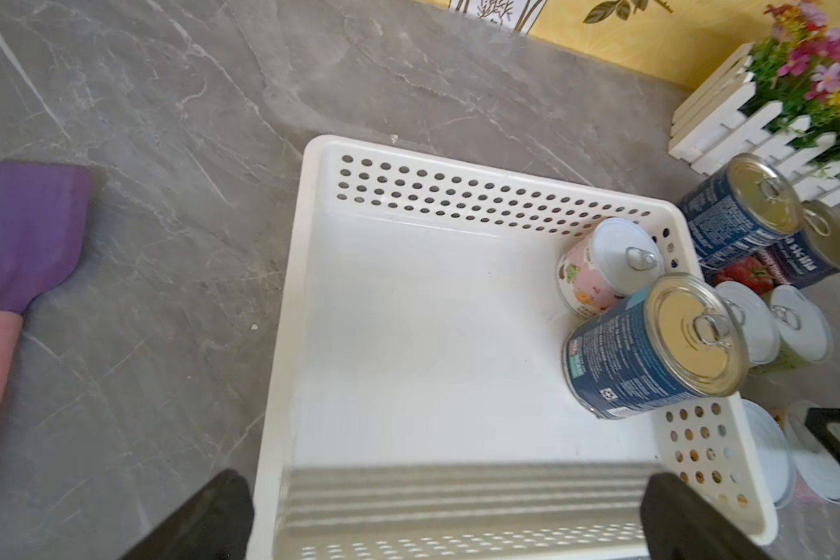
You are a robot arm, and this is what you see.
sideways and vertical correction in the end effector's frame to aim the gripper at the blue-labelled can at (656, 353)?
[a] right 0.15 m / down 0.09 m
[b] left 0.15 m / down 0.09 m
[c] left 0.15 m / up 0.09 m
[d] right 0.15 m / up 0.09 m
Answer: a
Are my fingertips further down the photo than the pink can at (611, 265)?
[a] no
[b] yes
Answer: b
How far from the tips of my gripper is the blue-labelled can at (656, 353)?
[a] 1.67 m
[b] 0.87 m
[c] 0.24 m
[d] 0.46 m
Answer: c
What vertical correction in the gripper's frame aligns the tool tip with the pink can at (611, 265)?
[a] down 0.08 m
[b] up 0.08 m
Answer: a
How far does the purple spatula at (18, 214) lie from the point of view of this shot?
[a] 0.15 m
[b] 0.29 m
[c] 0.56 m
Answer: b
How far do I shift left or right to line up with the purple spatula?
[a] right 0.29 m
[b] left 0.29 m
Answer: b
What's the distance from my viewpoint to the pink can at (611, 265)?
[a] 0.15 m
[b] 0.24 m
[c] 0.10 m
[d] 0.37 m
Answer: d
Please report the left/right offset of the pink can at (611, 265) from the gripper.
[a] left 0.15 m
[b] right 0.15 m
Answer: b
